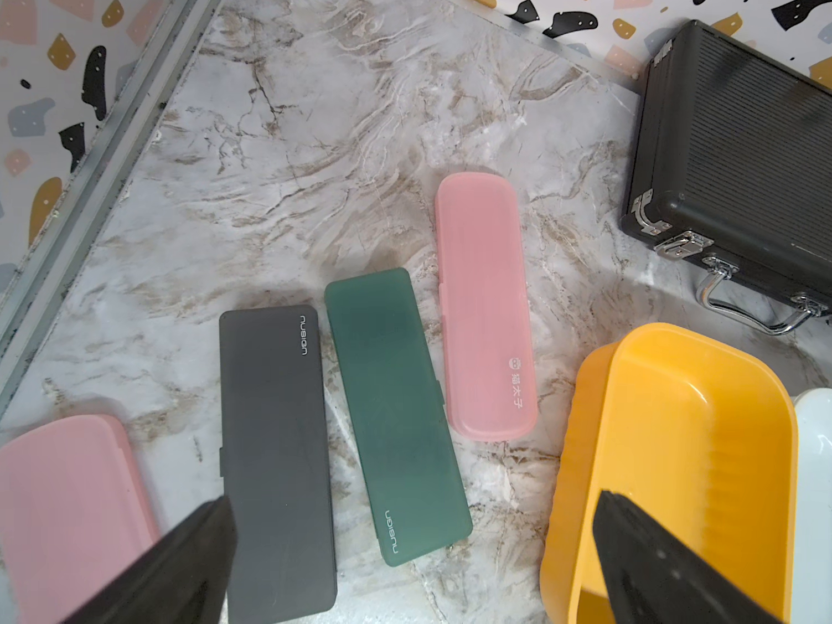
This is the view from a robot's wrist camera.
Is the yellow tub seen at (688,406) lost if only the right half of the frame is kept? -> no
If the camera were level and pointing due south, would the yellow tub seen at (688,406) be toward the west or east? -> west
